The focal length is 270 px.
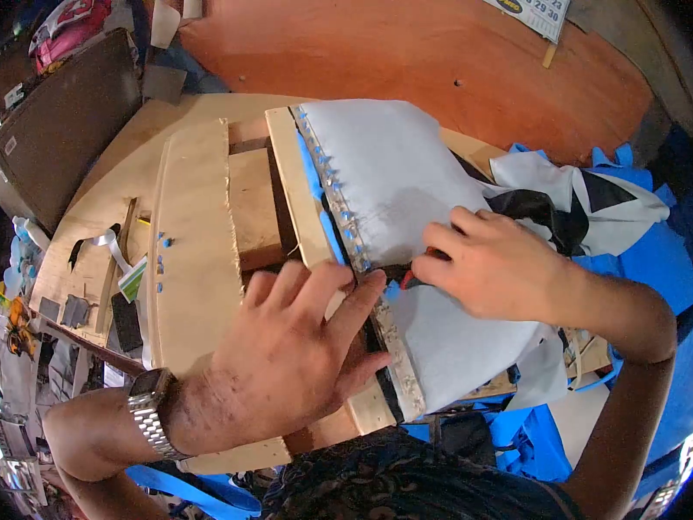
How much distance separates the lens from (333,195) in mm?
256

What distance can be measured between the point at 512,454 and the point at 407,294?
1822 millimetres

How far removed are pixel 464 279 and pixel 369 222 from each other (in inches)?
4.12

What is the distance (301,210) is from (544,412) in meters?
1.876

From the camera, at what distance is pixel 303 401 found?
0.128 metres

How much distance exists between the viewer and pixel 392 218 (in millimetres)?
242

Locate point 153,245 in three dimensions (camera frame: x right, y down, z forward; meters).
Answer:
(-0.189, -0.014, 0.211)

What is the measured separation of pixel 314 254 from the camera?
0.751ft

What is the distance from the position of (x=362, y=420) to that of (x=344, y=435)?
2.2 centimetres

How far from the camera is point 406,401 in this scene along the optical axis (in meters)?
0.175

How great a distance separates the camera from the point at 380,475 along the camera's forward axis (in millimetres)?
316

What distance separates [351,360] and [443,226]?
0.118 metres

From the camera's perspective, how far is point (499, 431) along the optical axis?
1.129 meters

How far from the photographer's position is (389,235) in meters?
0.236

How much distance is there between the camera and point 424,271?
186mm

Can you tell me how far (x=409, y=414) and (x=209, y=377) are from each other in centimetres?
14.3

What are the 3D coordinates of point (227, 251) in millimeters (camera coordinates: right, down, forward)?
(-104, -8, 218)

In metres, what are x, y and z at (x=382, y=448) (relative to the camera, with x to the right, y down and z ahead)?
(0.057, 0.285, 0.327)
